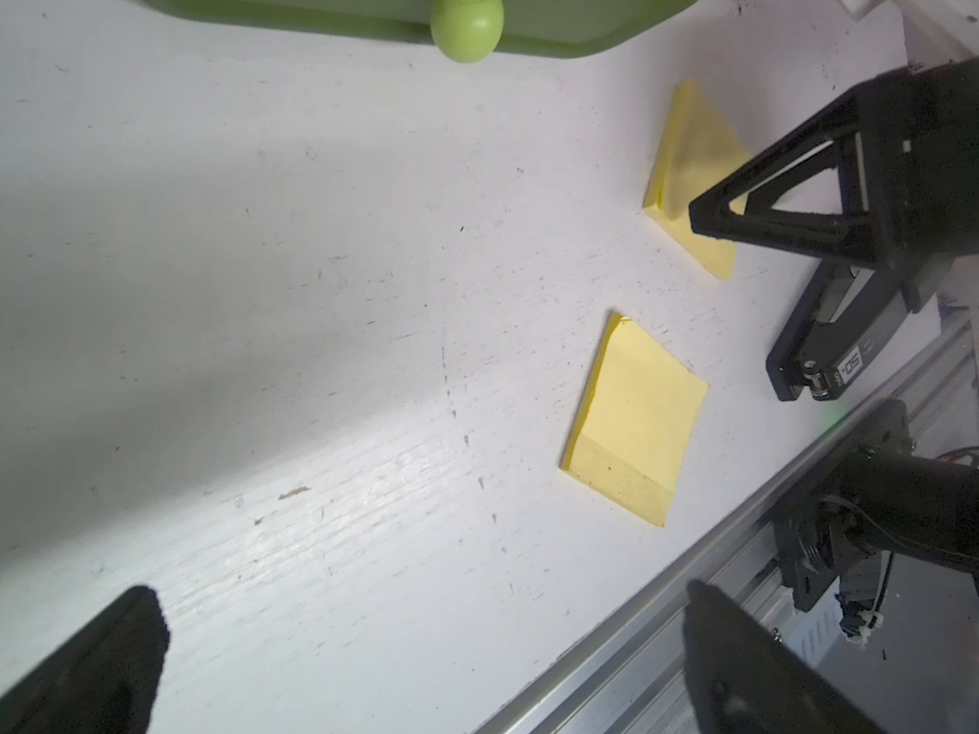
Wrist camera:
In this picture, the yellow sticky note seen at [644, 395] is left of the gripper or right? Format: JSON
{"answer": "right"}
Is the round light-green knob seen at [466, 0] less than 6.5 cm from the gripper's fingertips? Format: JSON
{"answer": false}
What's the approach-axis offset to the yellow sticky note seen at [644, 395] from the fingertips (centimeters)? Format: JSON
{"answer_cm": 15.7}
